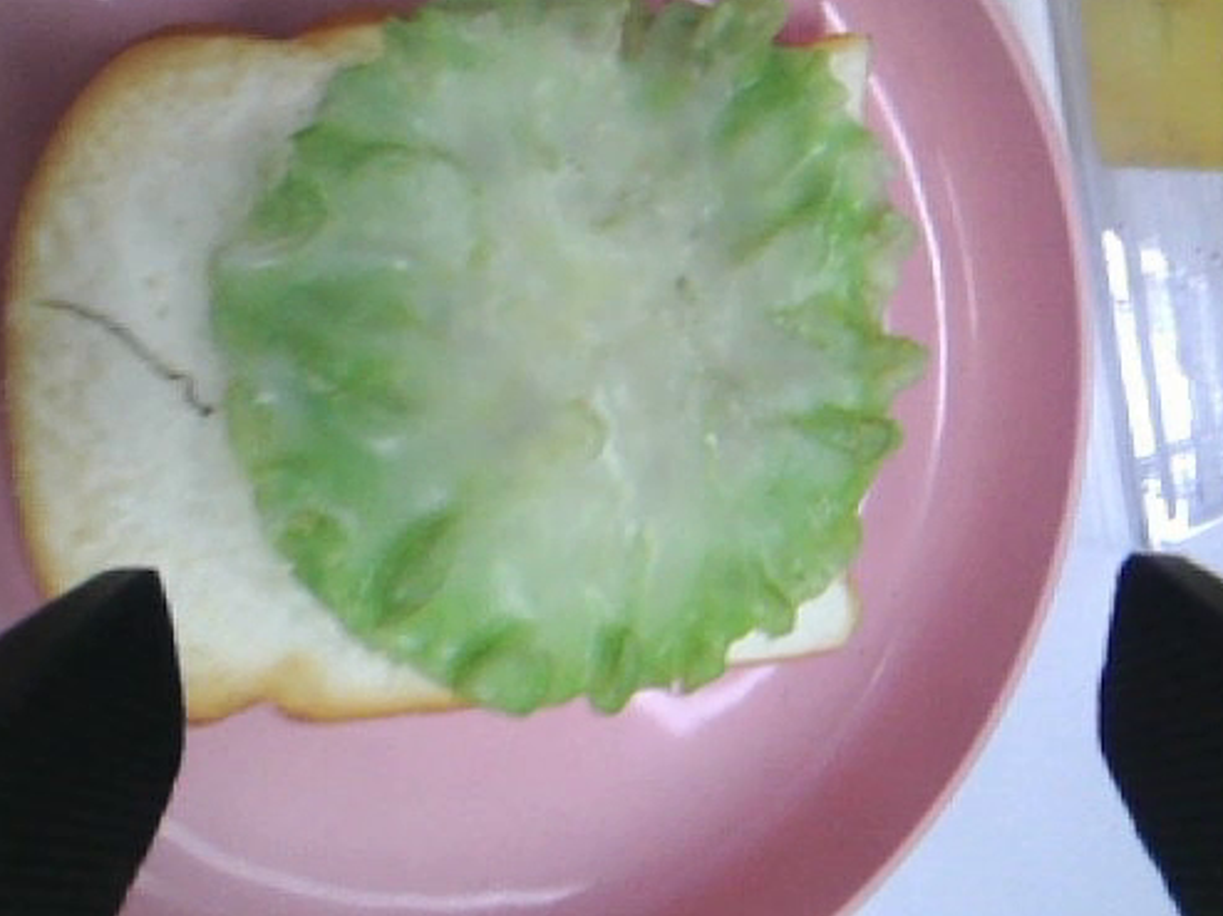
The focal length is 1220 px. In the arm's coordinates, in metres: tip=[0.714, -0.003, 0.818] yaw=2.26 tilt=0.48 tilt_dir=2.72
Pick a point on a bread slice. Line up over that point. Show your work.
Bread slice: at (167, 145)
Going straight down, the gripper lands at: (459, 489)
Offset right in the picture ≈ -0.036 m
Offset up in the picture ≈ 0.048 m
Picture right, in the arm's axes = (cos(yaw), sin(yaw)) = (cos(2.26), sin(2.26)) = (-0.636, 0.772)
Picture up, in the arm's axes = (-sin(yaw), cos(yaw)) = (-0.772, -0.636)
Move = offset right × picture right + offset up × picture up = -0.036 × (-0.636, 0.772) + 0.048 × (-0.772, -0.636) = (-0.014, -0.058) m
Target = tip + move = (0.714, -0.003) + (-0.014, -0.058) = (0.700, -0.061) m
Length of the move = √((-0.014)² + (-0.058)²) = 0.060 m
Already lined up (within 0.02 m)? 0.060 ≥ 0.02, so no
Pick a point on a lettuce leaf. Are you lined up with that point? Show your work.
Lettuce leaf: at (564, 366)
Going straight down, the gripper lands at: (459, 489)
Offset right in the picture ≈ 0.016 m
Offset up in the picture ≈ 0.016 m
Picture right, in the arm's axes = (cos(yaw), sin(yaw)) = (cos(2.26), sin(2.26)) = (-0.636, 0.772)
Picture up, in the arm's axes = (-sin(yaw), cos(yaw)) = (-0.772, -0.636)
Move = offset right × picture right + offset up × picture up = 0.016 × (-0.636, 0.772) + 0.016 × (-0.772, -0.636) = (-0.023, 0.002) m
Target = tip + move = (0.714, -0.003) + (-0.023, 0.002) = (0.691, -0.001) m
Length of the move = √((-0.023)² + 0.002²) = 0.023 m
Lined up (within 0.02 m)? 0.023 ≥ 0.02, so no
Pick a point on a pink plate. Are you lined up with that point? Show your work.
Pink plate: at (680, 832)
Going straight down, the gripper lands at: (459, 489)
Offset right in the picture ≈ 0.049 m
Offset up in the picture ≈ -0.076 m
Picture right, in the arm's axes = (cos(yaw), sin(yaw)) = (cos(2.26), sin(2.26)) = (-0.636, 0.772)
Picture up, in the arm's axes = (-sin(yaw), cos(yaw)) = (-0.772, -0.636)
Move = offset right × picture right + offset up × picture up = 0.049 × (-0.636, 0.772) + (-0.076) × (-0.772, -0.636) = (0.028, 0.086) m
Target = tip + move = (0.714, -0.003) + (0.028, 0.086) = (0.742, 0.083) m
Length of the move = √(0.028² + 0.086²) = 0.090 m
Lined up (within 0.02 m)? 0.090 ≥ 0.02, so no
